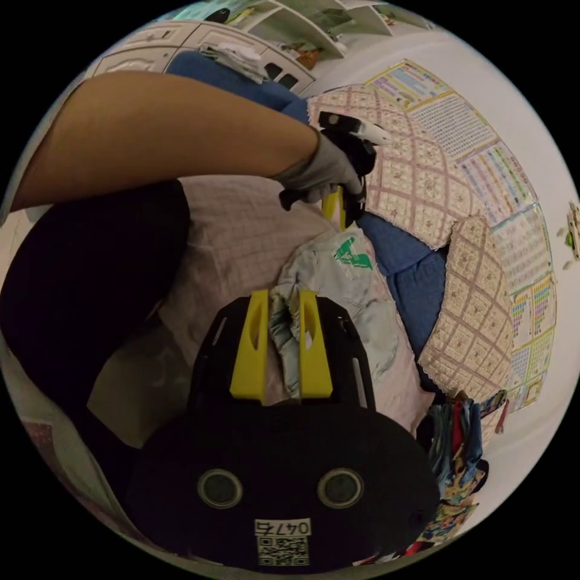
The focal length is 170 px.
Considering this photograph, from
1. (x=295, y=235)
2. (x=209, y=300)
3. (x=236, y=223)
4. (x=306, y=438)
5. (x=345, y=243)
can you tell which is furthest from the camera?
(x=345, y=243)

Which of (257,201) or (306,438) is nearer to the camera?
(306,438)

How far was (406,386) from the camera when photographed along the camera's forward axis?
18.83 inches

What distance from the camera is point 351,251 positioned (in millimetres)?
482

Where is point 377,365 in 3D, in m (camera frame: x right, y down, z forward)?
(0.219, 0.182, 0.375)

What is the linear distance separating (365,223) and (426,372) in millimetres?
712

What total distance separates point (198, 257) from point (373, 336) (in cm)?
37.8

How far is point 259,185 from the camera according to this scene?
0.328m

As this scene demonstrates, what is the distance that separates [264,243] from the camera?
0.920ft

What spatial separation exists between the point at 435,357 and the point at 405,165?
0.807 meters

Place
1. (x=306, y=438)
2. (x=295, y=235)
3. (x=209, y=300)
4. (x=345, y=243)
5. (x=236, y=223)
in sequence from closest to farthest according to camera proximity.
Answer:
1. (x=306, y=438)
2. (x=209, y=300)
3. (x=236, y=223)
4. (x=295, y=235)
5. (x=345, y=243)

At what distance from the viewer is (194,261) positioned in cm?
20.8

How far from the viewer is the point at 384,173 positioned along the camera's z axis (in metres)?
0.501

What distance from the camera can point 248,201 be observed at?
29.0 centimetres

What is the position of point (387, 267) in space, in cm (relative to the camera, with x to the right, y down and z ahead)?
(39.9, -11.1, 63.5)

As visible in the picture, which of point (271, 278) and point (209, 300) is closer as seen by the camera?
point (209, 300)

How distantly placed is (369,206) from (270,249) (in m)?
0.500

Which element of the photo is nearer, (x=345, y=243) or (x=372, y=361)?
(x=372, y=361)

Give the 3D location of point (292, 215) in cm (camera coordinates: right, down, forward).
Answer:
(0.2, -17.9, 36.2)

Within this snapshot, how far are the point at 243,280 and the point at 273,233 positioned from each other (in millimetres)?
120

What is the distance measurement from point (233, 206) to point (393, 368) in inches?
23.72

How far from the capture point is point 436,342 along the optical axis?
531 millimetres

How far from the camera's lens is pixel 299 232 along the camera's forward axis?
1.157 feet
